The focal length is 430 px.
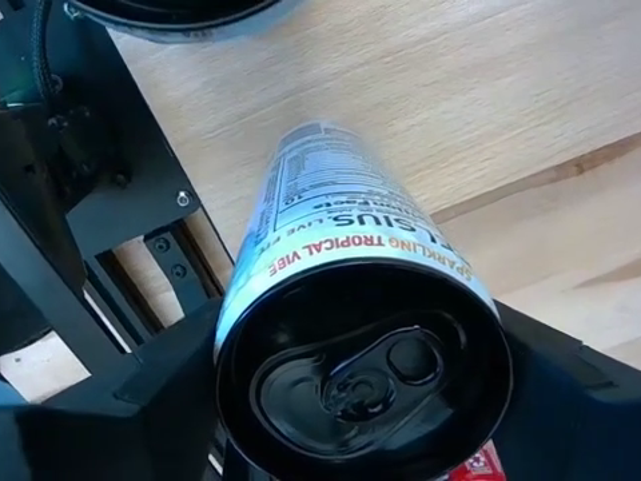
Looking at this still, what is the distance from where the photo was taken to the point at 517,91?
22.0 centimetres

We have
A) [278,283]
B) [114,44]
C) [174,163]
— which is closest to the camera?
[278,283]

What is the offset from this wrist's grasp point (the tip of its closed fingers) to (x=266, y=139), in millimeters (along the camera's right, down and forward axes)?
(-33, -71, 108)

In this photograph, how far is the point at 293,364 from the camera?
0.249 ft

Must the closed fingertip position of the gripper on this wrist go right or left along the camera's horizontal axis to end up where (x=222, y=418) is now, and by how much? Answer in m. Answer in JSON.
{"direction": "left", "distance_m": 0.023}

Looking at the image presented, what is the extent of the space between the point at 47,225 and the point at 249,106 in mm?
113

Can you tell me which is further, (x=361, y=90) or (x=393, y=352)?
(x=361, y=90)

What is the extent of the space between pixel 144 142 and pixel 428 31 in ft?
0.498

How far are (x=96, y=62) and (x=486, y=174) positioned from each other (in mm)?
209

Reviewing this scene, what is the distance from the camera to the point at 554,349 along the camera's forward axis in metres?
0.076

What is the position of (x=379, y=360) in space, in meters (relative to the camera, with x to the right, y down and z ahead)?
(0.010, 0.021, 0.076)

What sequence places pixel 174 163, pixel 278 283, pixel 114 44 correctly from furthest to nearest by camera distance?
pixel 174 163, pixel 114 44, pixel 278 283

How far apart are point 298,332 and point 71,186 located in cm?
14.6

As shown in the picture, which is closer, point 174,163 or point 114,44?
point 114,44

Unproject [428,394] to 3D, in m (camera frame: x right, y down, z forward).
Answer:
(0.020, 0.028, 0.080)

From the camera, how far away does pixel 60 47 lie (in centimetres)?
20.4

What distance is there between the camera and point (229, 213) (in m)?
0.234

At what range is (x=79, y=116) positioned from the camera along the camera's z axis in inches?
7.85

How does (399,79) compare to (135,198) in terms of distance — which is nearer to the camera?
(399,79)

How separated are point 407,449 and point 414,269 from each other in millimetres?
36

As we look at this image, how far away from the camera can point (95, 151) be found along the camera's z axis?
0.190m

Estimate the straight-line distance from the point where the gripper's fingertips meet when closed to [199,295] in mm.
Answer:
184

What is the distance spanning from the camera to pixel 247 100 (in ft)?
0.686

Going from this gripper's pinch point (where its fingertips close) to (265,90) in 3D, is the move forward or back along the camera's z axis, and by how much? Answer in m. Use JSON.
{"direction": "forward", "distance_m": 0.098}

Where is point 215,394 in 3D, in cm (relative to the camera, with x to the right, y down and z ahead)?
(-2.0, 3.0, 8.2)

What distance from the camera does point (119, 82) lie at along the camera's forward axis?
211mm

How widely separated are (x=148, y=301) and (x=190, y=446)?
0.243 m
